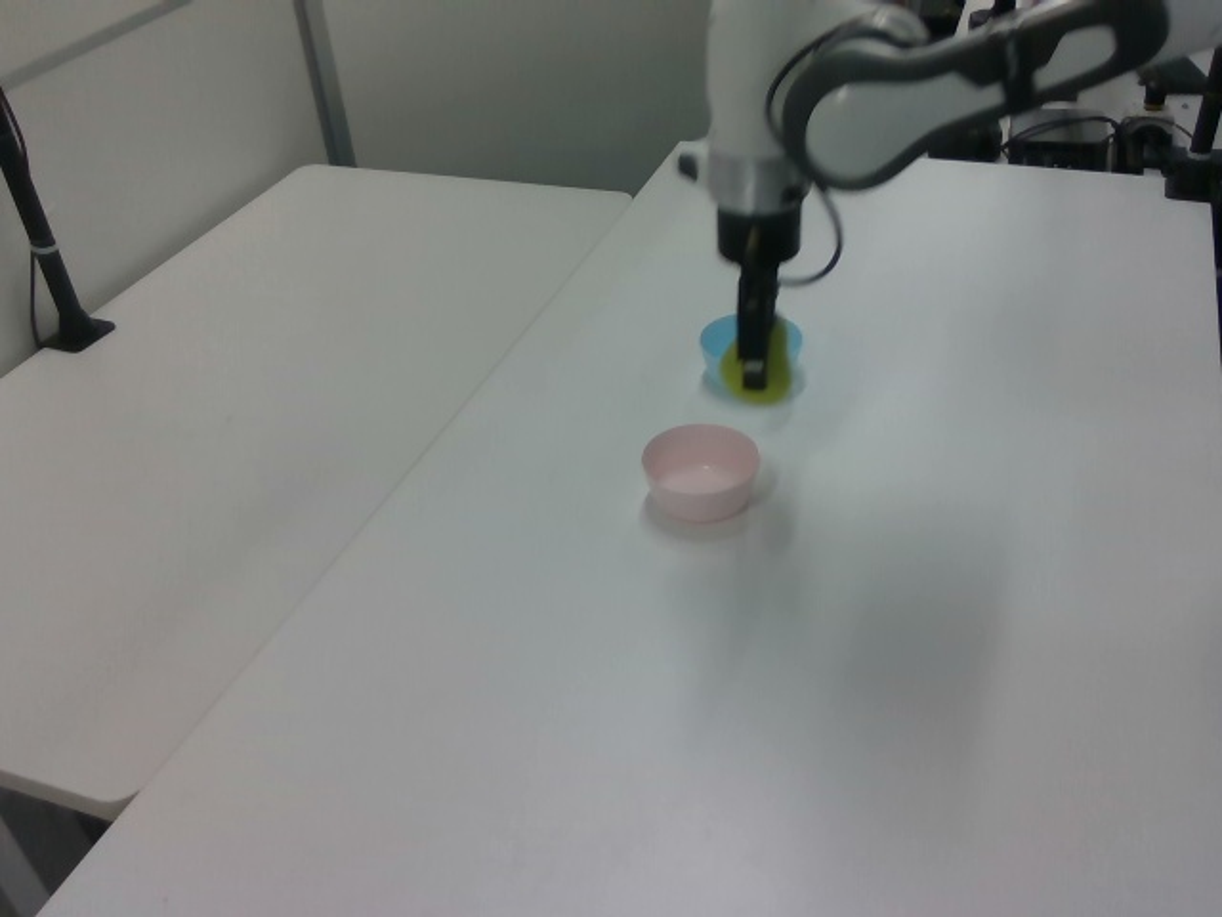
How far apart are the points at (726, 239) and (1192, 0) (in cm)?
38.9
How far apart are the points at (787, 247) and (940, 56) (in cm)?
23.9
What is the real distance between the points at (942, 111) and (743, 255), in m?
0.236
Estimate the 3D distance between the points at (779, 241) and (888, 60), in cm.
21.3
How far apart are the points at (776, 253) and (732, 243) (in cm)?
3.9
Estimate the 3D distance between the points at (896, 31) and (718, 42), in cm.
13.5
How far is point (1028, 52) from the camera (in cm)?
78.1
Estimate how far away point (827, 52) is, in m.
0.851
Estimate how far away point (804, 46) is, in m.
0.902
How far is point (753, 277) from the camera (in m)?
1.015
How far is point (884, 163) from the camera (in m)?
0.836
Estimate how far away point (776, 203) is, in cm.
96.7
